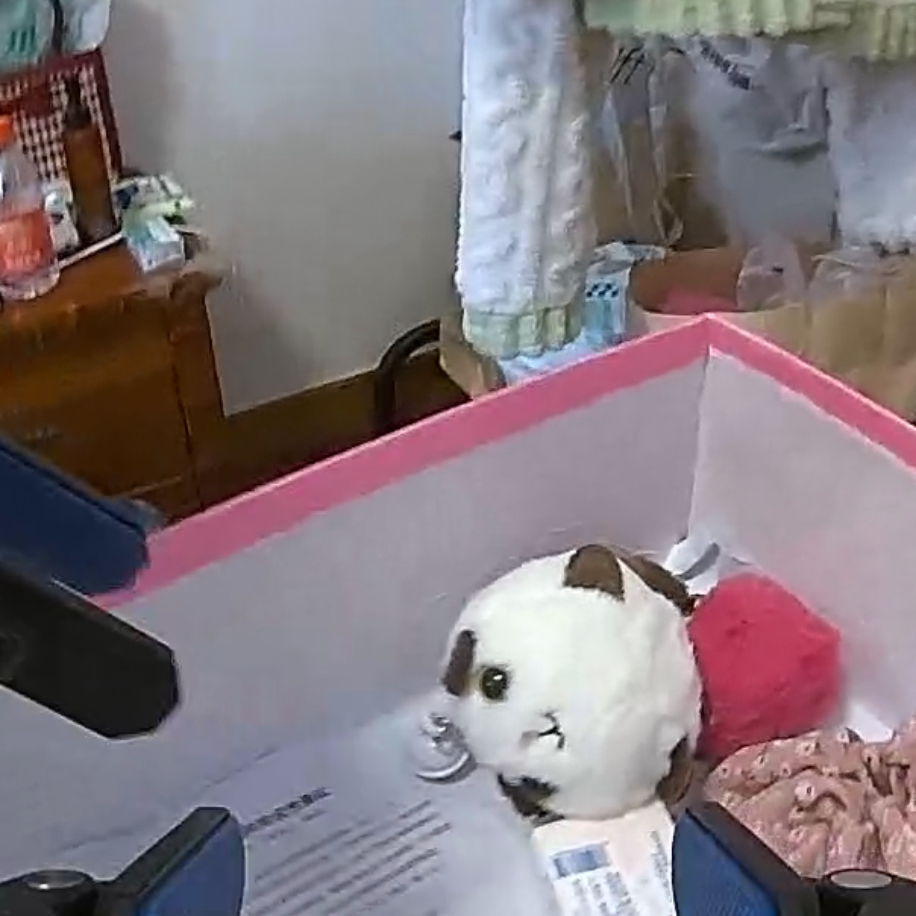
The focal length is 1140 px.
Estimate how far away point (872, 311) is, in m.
1.030
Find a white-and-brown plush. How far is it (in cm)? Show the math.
Pixel: (569, 678)
Edges: (559, 555), (585, 818)
Span in pixels = sqrt((585 - 559)^2 + (818 - 555)^2) = 264 px
Real span: about 7.3 cm
Distance from the camera = focal length * real span / span in pixels = 1140 * 7.3 / 264 = 31.5 cm
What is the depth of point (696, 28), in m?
0.773
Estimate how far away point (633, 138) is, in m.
1.390
